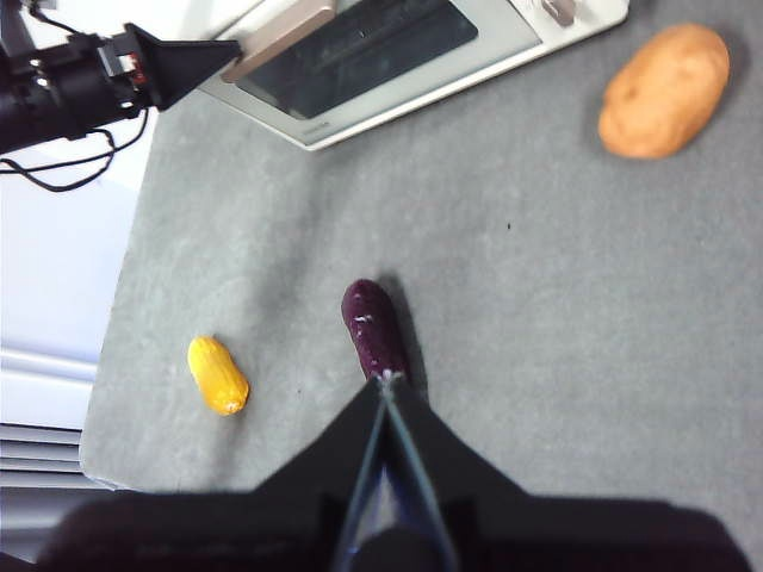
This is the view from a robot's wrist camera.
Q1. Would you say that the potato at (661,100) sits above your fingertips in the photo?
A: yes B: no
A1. A: yes

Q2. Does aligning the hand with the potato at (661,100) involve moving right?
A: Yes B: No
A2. A: Yes

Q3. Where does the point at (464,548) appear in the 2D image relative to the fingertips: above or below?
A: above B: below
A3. B: below

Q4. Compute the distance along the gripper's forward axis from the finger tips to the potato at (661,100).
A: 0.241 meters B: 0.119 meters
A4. A: 0.241 meters

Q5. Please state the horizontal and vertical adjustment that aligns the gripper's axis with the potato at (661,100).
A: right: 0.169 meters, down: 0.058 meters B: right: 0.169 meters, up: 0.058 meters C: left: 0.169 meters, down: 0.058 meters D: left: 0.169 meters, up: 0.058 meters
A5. B: right: 0.169 meters, up: 0.058 meters

